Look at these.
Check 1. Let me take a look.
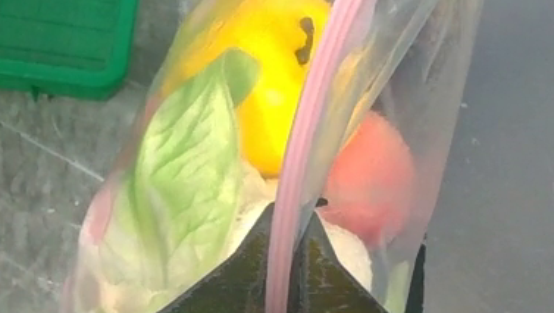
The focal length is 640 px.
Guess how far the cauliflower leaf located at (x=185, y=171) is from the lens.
17.9 cm
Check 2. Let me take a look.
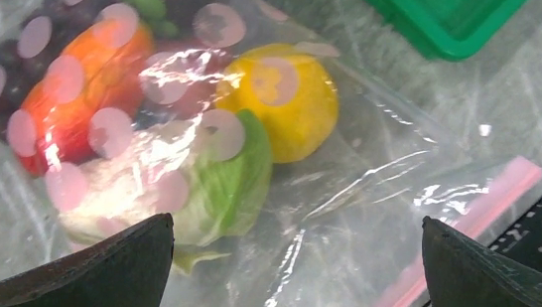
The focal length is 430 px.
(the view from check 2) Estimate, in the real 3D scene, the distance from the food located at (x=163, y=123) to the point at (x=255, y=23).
7.2 cm
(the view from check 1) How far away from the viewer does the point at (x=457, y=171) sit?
52.6 cm
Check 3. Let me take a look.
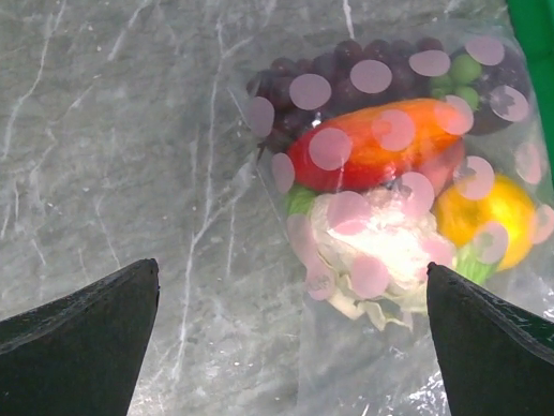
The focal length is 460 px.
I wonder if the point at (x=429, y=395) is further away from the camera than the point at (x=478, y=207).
yes
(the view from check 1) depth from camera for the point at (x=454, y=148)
53.2 cm
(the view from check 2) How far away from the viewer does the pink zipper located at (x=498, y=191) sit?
19.7 cm
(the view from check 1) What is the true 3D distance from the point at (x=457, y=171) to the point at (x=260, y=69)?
37.5 cm
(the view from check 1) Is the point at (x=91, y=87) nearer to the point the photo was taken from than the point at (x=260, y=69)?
no
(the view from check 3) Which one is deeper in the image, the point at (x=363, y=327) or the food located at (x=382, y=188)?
the point at (x=363, y=327)
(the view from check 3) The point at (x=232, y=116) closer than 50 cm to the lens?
yes
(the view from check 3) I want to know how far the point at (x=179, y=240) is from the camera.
36.0 cm
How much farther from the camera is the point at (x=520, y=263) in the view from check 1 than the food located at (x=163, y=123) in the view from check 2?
28.7 cm
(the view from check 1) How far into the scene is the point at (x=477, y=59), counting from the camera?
56.5 cm
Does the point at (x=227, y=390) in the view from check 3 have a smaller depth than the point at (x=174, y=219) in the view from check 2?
no
